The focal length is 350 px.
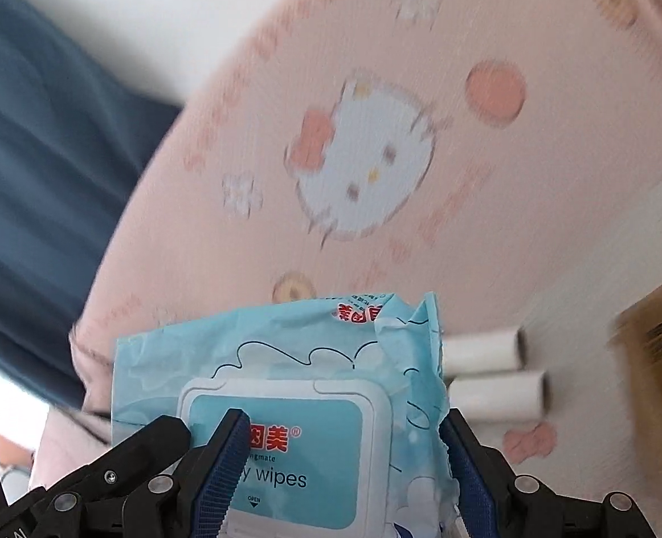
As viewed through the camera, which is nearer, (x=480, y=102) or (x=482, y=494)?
(x=482, y=494)

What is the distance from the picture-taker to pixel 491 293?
0.36 m

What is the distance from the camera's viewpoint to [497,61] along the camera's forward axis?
28.0 cm

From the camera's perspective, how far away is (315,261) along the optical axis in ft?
1.54

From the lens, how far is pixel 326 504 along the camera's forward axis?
0.09 m

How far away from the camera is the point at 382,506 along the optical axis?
3.27 inches

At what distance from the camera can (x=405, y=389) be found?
94mm

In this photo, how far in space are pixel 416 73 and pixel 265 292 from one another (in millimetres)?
366

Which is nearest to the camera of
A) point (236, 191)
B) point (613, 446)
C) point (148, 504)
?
point (148, 504)

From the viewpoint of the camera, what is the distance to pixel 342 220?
43.0cm

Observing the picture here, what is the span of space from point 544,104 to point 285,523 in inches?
14.90

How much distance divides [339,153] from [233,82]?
0.535 feet

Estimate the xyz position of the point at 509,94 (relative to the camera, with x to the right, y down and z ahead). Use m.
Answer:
(0.176, -0.183, 0.291)

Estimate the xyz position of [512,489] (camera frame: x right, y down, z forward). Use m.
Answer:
(0.043, 0.050, 0.062)

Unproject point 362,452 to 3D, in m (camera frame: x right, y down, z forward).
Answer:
(0.009, 0.052, 0.090)

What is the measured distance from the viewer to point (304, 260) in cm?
47.6

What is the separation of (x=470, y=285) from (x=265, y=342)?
32.2 cm

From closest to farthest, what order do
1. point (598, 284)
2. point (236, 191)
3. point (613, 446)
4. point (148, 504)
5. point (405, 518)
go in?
point (148, 504) < point (405, 518) < point (613, 446) < point (598, 284) < point (236, 191)

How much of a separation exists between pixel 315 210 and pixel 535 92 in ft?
0.96

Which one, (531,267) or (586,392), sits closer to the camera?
(586,392)

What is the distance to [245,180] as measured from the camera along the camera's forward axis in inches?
17.46

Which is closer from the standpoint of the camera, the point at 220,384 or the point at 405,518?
the point at 405,518

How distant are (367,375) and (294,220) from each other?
369 mm
